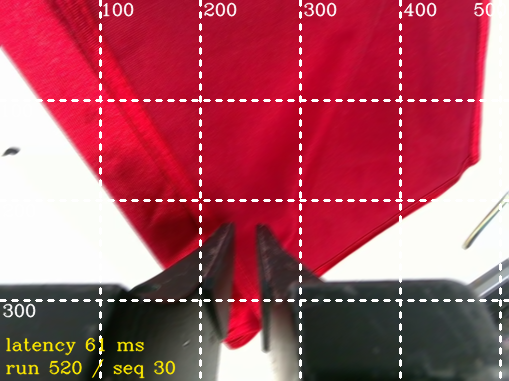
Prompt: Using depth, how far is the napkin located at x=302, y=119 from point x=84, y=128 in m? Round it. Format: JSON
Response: {"estimate_m": 0.10}

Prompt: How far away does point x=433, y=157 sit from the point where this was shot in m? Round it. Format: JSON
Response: {"estimate_m": 0.23}

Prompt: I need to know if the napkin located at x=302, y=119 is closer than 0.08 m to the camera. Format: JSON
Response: {"estimate": false}

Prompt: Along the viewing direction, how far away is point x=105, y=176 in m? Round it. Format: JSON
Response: {"estimate_m": 0.14}

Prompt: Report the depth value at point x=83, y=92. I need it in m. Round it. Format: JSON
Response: {"estimate_m": 0.12}

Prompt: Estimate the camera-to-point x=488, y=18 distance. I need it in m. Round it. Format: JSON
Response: {"estimate_m": 0.20}

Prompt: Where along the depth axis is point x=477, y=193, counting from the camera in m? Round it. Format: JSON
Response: {"estimate_m": 0.28}

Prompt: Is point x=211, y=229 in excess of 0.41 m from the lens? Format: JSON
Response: {"estimate": false}

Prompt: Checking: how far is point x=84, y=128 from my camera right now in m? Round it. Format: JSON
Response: {"estimate_m": 0.13}

